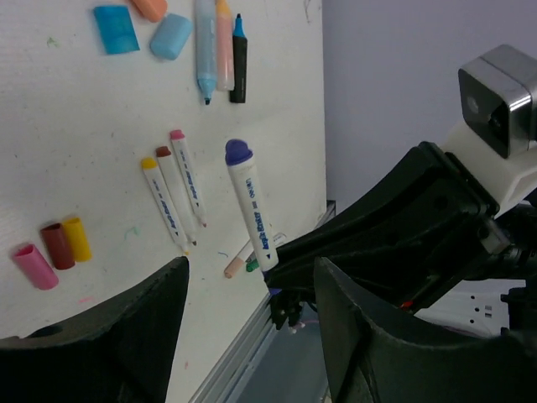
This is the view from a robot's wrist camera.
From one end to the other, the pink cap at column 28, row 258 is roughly 3 centimeters.
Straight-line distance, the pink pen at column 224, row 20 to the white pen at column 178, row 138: 14 centimeters.
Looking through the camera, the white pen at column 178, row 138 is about 31 centimeters away.
